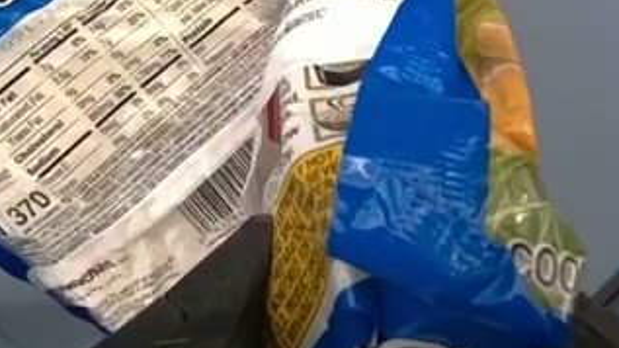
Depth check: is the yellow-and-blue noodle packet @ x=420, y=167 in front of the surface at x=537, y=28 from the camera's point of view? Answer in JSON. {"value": true}
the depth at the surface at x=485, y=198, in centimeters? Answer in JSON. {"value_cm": 7}
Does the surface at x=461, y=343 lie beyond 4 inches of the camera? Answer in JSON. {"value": false}
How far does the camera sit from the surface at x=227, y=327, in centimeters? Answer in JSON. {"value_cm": 7}
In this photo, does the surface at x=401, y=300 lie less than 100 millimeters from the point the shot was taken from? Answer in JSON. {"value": true}
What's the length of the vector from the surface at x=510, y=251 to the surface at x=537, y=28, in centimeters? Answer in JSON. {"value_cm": 20}
